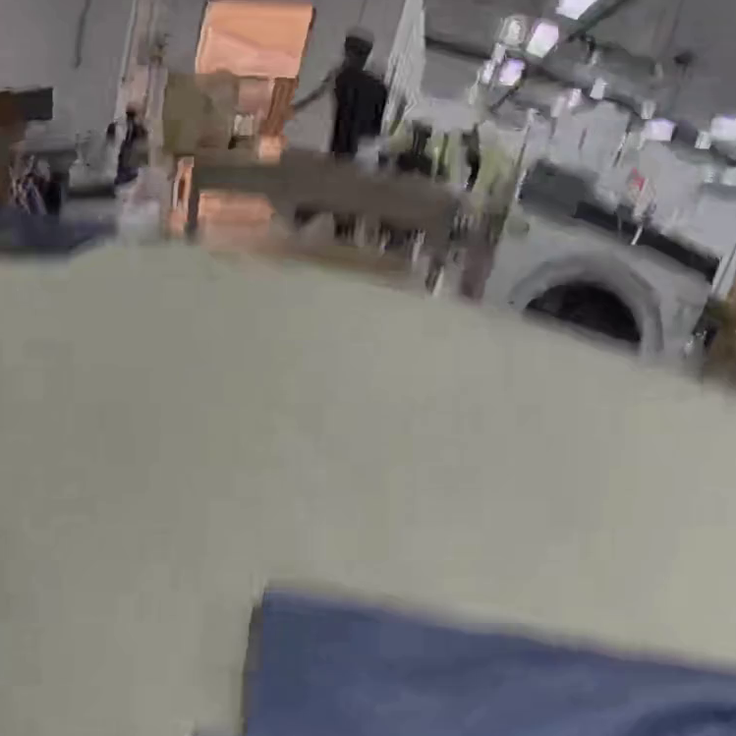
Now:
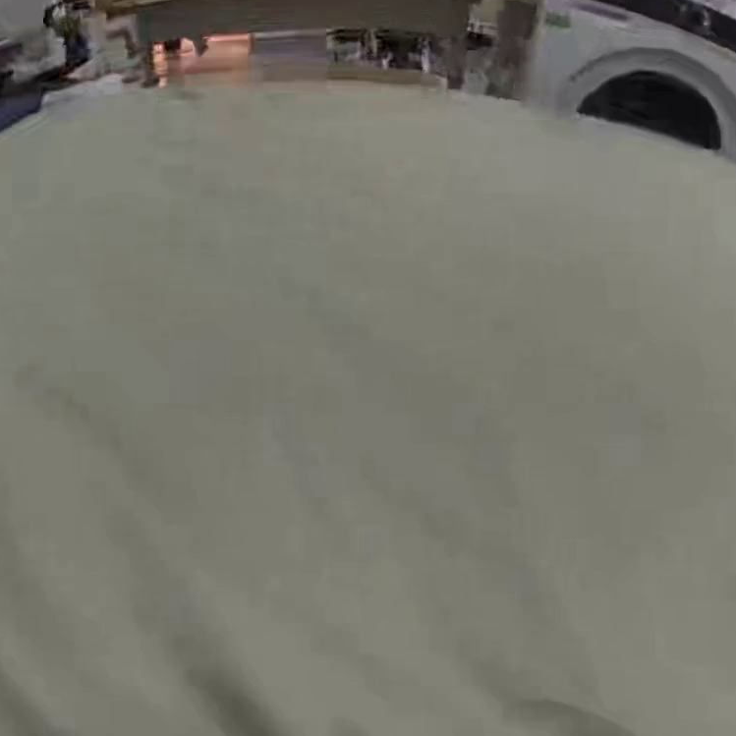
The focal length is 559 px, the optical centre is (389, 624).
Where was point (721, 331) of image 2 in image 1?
[544, 462]
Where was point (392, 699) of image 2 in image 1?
[326, 564]
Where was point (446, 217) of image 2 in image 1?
[389, 389]
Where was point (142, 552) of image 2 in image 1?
[221, 502]
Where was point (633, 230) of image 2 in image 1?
[509, 405]
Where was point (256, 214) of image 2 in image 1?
[280, 370]
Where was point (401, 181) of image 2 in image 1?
[367, 363]
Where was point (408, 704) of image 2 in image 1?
[333, 566]
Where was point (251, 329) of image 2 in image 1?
[276, 429]
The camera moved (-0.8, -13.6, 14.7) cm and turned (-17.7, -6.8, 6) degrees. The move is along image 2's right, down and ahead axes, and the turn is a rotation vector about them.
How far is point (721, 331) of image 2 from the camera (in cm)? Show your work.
Same point in image 1: (544, 462)
Lens distortion: too large to triangulate
Estimated depth ≈ 22.8 cm
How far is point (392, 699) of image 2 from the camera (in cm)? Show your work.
Same point in image 1: (326, 564)
Lens distortion: small
Without the rotation = (326, 564) rotated by (17.7, 6.8, -6) degrees = (375, 383)
Parallax in y = 383 - 699 = -316 px
Pixels from centre = 383 - 624 = -241 px
Depth = (focal length · move down - pixels from centre · move ahead) / parallax = (559 · (-13.6) - (-241) · 14.7) / (-316) = (-7602.4 - (-3542.7)) / (-316) = -4059.7 / (-316) = 12.8 cm
